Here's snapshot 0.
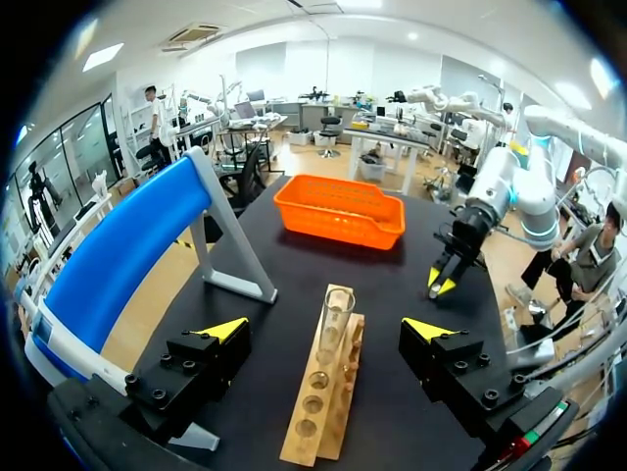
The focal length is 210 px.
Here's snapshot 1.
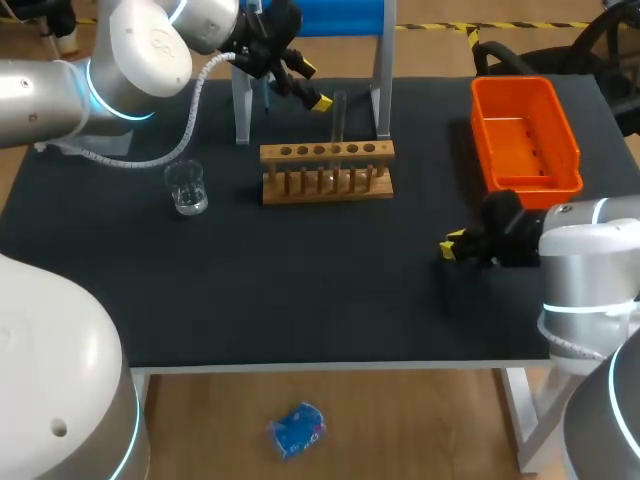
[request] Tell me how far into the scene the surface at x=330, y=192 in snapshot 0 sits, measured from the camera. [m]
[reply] 0.55 m.
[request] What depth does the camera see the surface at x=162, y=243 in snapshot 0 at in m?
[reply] 0.16 m.
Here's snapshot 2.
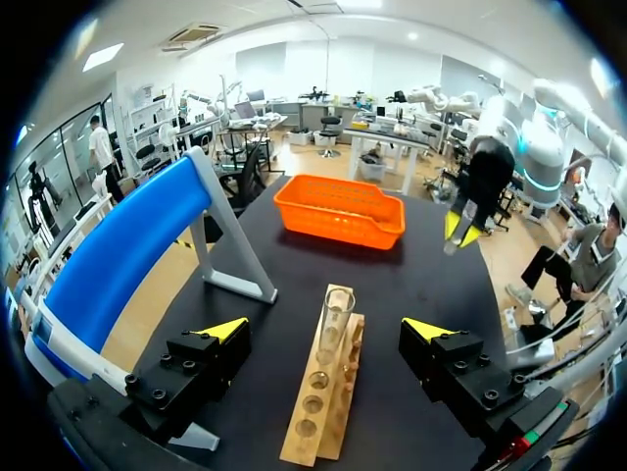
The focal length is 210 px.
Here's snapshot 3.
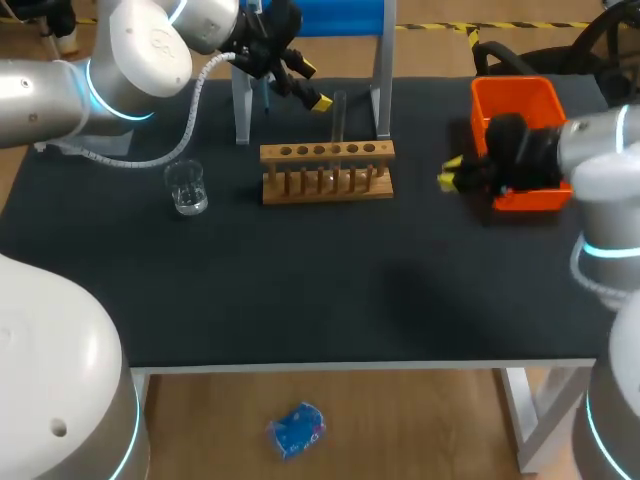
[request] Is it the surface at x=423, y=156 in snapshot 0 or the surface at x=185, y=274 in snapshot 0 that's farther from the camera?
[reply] The surface at x=423, y=156 in snapshot 0.
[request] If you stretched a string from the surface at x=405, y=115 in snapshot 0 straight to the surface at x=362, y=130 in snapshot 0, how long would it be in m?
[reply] 2.52 m.
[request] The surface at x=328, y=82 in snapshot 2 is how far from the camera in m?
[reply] 3.82 m.
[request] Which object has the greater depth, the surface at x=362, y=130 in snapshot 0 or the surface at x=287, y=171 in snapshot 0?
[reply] The surface at x=287, y=171 in snapshot 0.
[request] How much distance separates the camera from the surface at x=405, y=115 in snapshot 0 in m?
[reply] 3.08 m.
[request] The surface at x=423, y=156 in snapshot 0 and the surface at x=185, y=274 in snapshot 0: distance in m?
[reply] 4.28 m.
